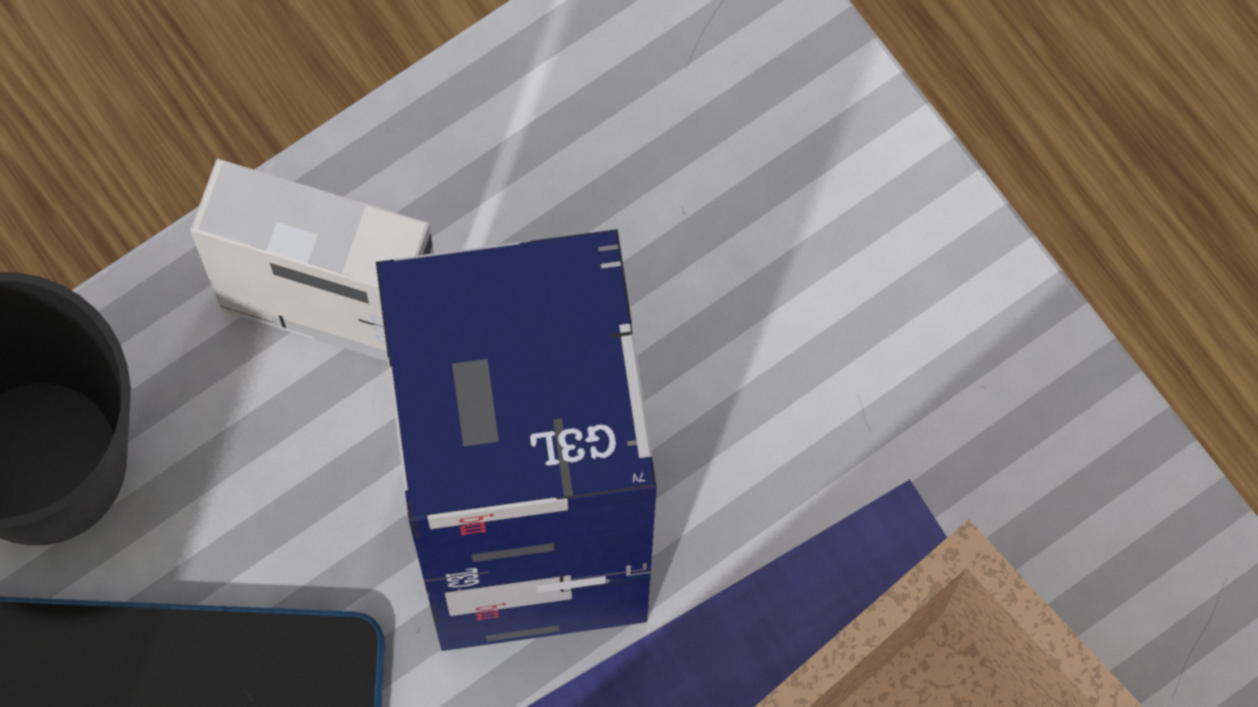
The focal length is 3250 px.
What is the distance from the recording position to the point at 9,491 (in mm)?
1091

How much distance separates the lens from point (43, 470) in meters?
1.09

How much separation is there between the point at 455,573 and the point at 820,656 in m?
0.12

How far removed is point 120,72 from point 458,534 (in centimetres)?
114.2

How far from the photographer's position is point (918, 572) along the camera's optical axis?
3.322 feet

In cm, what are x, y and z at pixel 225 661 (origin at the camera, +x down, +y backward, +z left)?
(10.2, -107.1, 13.3)

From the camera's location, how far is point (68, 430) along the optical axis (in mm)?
1097

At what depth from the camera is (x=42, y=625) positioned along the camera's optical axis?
1073 millimetres

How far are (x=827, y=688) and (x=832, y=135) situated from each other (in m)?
0.22

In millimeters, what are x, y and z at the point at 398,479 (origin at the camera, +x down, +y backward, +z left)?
(43, -1097, 78)

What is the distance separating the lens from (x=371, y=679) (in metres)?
1.07

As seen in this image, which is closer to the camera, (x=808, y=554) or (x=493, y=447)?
(x=493, y=447)

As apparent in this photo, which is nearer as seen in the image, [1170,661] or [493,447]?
[493,447]

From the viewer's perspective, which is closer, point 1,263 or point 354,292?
point 354,292

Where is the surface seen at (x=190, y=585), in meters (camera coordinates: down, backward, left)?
(0.078, -1.086, 0.147)

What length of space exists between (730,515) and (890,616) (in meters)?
0.10

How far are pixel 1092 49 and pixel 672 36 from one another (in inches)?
36.21

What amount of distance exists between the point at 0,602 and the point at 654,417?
227mm

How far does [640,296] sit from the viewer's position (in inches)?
43.92

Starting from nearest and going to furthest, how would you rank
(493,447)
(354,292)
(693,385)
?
1. (493,447)
2. (354,292)
3. (693,385)

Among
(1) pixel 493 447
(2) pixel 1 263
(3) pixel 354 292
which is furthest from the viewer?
(2) pixel 1 263

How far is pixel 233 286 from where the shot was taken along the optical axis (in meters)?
1.08

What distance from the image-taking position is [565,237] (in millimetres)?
919
